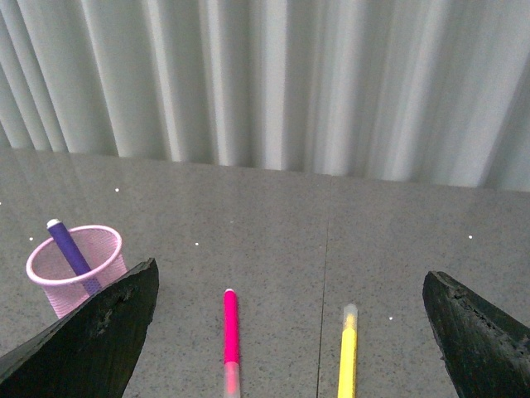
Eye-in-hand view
- In a frame centered on the pink pen at (230, 298) with image x pointing right, is the x coordinate of the purple pen at (58, 230) positive or negative?
- Negative.
- If a wipe transition reveals the image starting from the right edge, is the gripper revealed after or before the pink pen at (230, 298)?
- Before.
- After a horizontal flip of this frame, like a selfie preview, where would the purple pen at (58, 230) appear: right or left?
- Right.
